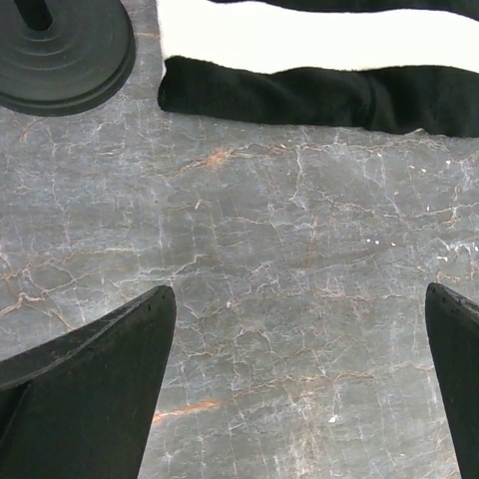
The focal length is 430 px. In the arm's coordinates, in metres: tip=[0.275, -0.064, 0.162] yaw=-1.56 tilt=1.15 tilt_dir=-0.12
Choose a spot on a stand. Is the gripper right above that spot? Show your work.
Stand: at (43, 54)
Spot straight below the gripper: (240, 322)
Error right in the image ≈ -0.133 m
Error up in the image ≈ 0.165 m
Image right, in the arm's axes = (cos(yaw), sin(yaw)) = (cos(-1.56), sin(-1.56)) = (0.011, -1.000)
Image up, in the arm's axes = (-sin(yaw), cos(yaw)) = (1.000, 0.011)
Move = error right × image right + error up × image up = -0.133 × (0.011, -1.000) + 0.165 × (1.000, 0.011) = (0.164, 0.135) m
Target = tip + move = (0.275, -0.064) + (0.164, 0.135) = (0.439, 0.071) m
Length of the move = √(0.164² + 0.135²) = 0.212 m
Lined up (within 0.02 m)? 0.212 ≥ 0.02, so no
